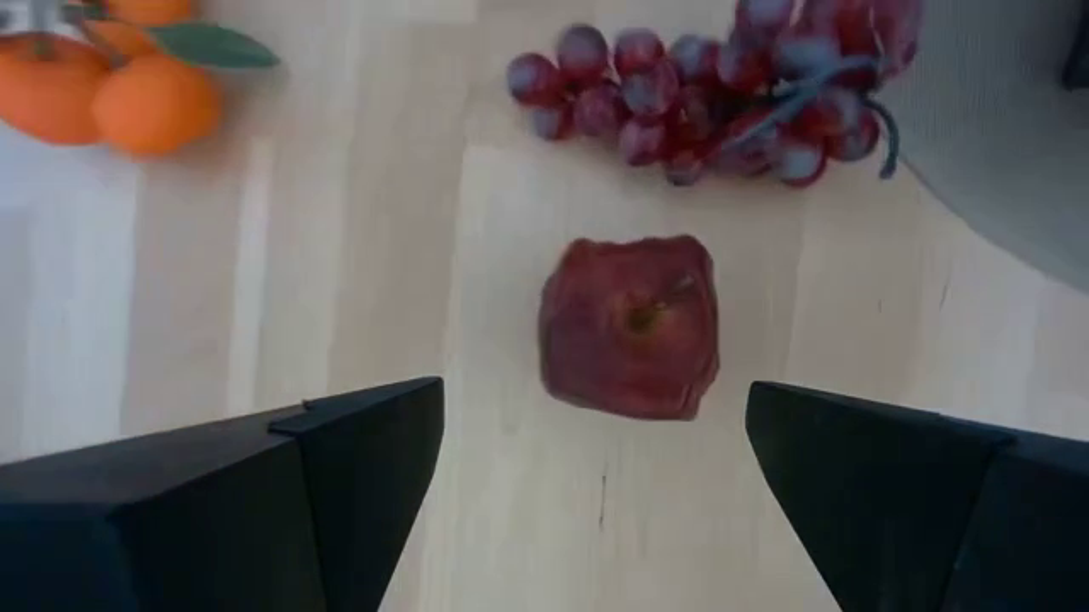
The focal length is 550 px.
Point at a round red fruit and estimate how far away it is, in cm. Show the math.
Position in the image: (581, 48)
Edge pixels: (557, 54), (608, 54)
Size in pixels = 608 - 557 = 51 px
Actual size ~ 1.8 cm
Distance = focal length * actual size / size in pixels = 550 * 1.8 / 51 = 19.4 cm
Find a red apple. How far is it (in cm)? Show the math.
Position in the image: (630, 305)
Edge pixels: (540, 330), (717, 327)
Size in pixels = sqrt((717 - 540)**2 + (330 - 327)**2) = 177 px
Actual size ~ 5.0 cm
Distance = focal length * actual size / size in pixels = 550 * 5.0 / 177 = 15.5 cm
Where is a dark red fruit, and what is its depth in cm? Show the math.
Position in the image: (535, 82)
Edge pixels: (507, 79), (562, 79)
Size in pixels = 562 - 507 = 55 px
Actual size ~ 1.9 cm
Distance = focal length * actual size / size in pixels = 550 * 1.9 / 55 = 19.0 cm
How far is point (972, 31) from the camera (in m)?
0.210
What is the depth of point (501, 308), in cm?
22.6
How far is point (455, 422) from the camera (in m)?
0.228
